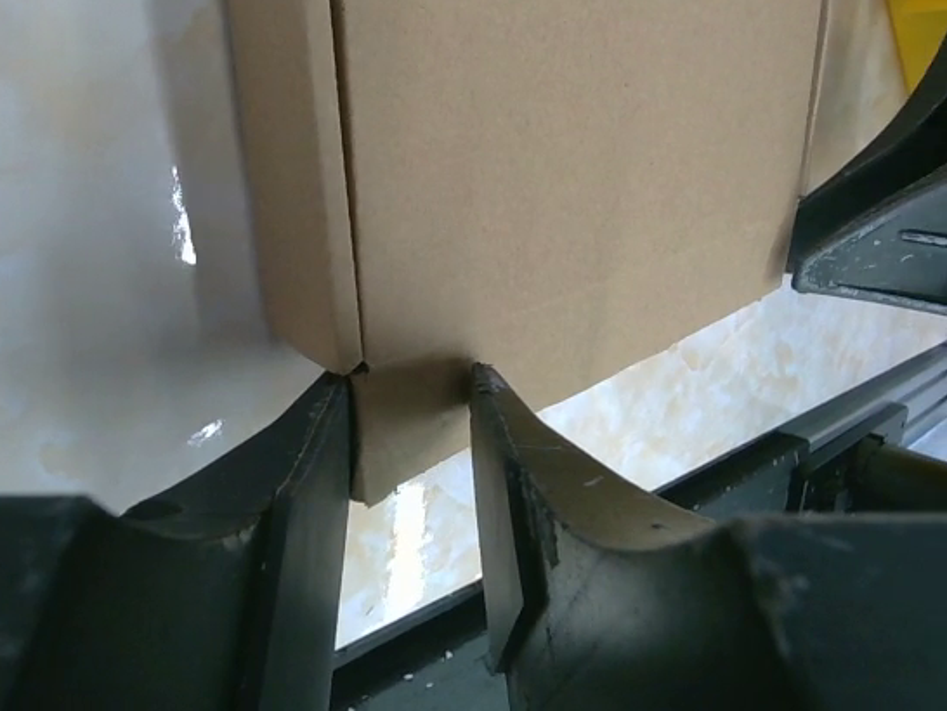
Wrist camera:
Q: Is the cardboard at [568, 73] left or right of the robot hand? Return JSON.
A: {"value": "right"}
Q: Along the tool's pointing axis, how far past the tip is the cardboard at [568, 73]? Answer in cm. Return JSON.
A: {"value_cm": 5.4}
